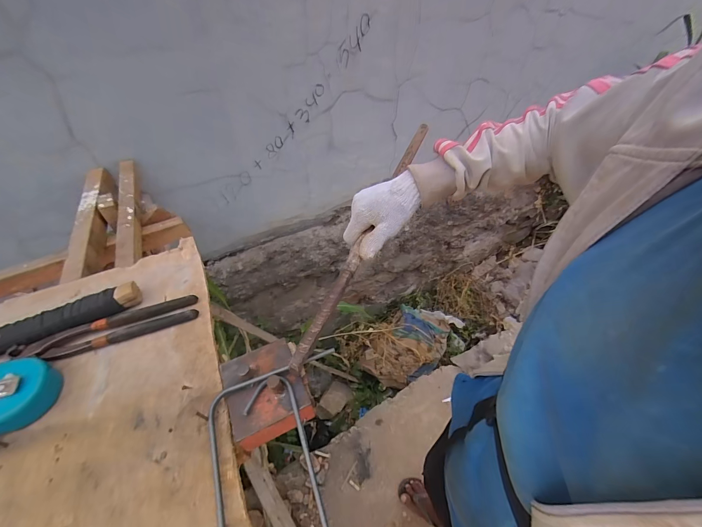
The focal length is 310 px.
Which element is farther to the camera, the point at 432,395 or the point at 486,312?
the point at 486,312

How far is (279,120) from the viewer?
1.04 m

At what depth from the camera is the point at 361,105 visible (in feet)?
3.85

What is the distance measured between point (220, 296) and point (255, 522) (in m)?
0.81

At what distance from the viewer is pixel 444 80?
4.201 feet

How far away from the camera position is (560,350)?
24.5cm

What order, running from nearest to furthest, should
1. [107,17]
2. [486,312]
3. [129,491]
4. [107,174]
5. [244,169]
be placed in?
[129,491]
[107,17]
[107,174]
[244,169]
[486,312]

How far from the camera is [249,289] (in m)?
1.38

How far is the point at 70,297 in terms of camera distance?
0.48 metres

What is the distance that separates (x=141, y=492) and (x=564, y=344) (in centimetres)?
42.6

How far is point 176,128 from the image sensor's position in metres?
0.91

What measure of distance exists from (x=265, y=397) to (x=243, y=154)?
2.966ft

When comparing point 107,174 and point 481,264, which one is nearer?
point 107,174

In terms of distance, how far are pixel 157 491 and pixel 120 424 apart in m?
0.09

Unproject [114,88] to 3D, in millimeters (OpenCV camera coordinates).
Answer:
(-599, -445, 784)

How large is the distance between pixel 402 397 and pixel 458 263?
1113mm

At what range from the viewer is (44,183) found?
0.83m

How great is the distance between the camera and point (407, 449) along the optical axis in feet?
3.93

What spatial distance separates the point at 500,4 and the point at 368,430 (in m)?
1.72

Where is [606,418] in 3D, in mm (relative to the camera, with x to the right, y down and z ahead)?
(160, 97, 194)

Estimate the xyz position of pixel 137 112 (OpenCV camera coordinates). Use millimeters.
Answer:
(-578, -409, 837)

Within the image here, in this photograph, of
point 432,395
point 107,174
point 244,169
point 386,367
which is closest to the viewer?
point 107,174

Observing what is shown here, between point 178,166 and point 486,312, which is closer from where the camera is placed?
point 178,166
